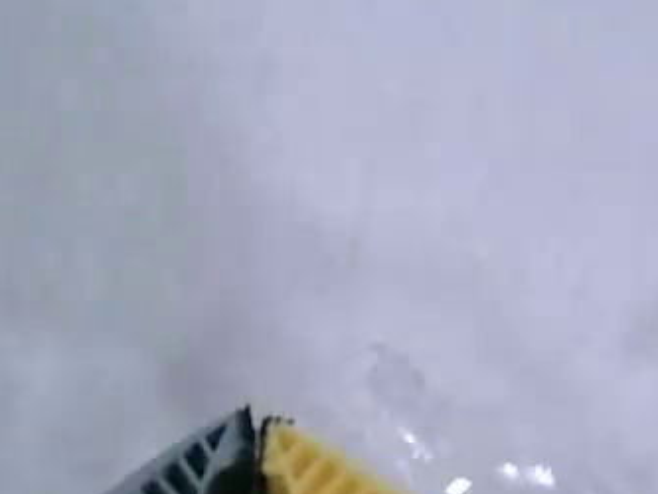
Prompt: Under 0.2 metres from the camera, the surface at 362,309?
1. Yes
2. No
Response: 1. Yes

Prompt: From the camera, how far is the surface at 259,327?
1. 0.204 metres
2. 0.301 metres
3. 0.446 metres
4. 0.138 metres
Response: 4. 0.138 metres

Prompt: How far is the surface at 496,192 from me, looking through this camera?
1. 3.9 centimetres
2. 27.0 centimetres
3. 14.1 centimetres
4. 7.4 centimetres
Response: 3. 14.1 centimetres

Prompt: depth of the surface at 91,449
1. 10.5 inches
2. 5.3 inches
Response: 2. 5.3 inches

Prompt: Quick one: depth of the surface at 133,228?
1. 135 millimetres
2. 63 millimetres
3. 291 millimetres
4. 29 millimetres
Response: 1. 135 millimetres

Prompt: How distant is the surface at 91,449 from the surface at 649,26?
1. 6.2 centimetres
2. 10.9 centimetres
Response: 2. 10.9 centimetres

